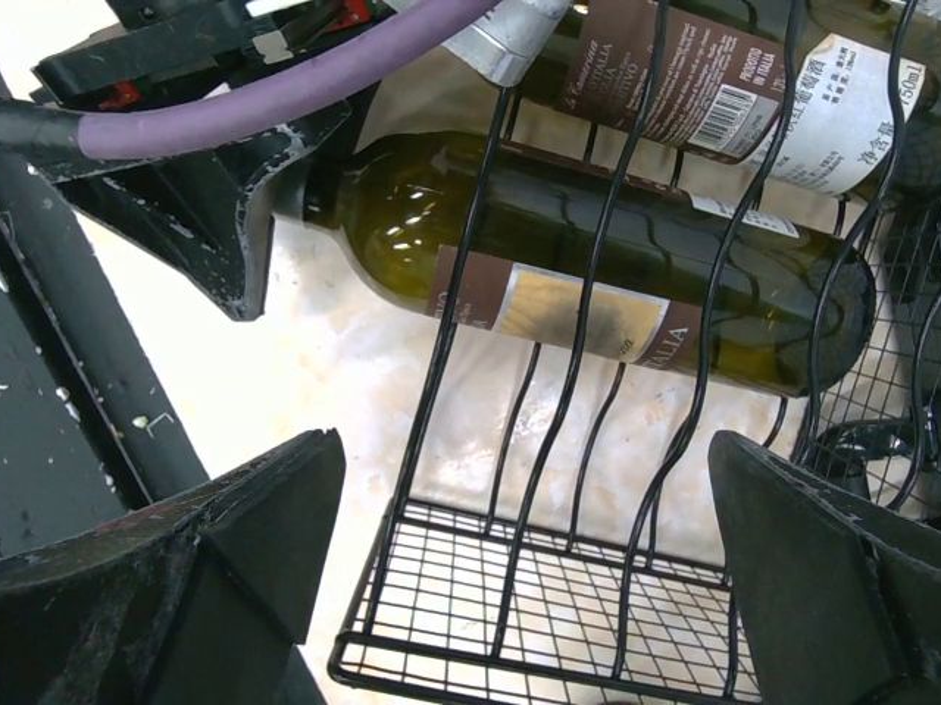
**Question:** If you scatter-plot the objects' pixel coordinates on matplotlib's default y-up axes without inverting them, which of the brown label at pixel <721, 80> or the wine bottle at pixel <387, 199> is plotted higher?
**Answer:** The wine bottle.

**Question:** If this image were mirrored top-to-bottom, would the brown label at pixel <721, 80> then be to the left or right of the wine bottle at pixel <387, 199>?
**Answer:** Right.

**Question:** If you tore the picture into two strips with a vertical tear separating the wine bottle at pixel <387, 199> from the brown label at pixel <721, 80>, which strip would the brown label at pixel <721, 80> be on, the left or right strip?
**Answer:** Right.

